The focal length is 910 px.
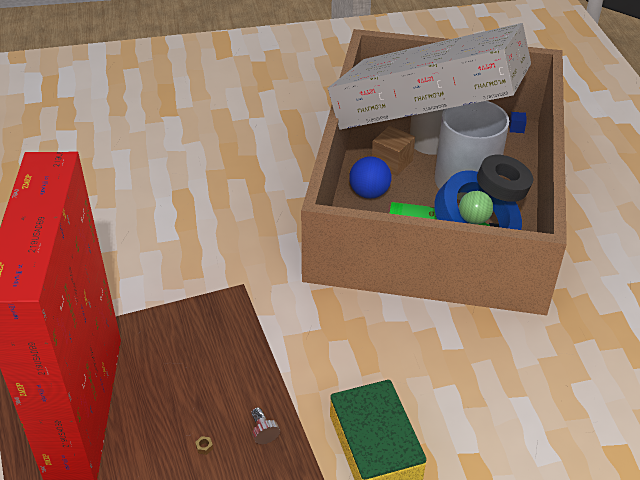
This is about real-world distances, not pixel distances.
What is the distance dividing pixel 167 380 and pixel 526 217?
521mm

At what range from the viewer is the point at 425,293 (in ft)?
3.618

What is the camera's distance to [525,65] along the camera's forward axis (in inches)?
46.39

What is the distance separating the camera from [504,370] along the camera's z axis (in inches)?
40.63

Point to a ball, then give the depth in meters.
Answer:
[476, 207], 1.057 meters

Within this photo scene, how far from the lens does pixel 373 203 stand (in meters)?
1.229

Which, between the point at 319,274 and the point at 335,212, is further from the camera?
the point at 319,274

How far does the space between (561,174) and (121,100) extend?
0.684 meters

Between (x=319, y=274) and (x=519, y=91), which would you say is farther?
(x=519, y=91)

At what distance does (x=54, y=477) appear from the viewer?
2.969 ft

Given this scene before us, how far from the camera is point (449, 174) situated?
1218 millimetres

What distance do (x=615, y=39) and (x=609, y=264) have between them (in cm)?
202.4

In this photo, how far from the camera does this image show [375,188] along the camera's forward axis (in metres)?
1.202

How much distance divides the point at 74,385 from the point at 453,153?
59.0 cm

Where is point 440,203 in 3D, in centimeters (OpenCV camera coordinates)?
(14.5, -4.4, 109.6)

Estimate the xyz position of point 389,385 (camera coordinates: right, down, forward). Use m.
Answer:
(0.074, 0.155, 0.967)

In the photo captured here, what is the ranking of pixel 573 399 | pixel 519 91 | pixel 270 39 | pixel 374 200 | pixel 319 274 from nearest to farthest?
pixel 573 399, pixel 319 274, pixel 374 200, pixel 519 91, pixel 270 39

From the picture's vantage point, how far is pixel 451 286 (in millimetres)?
1087
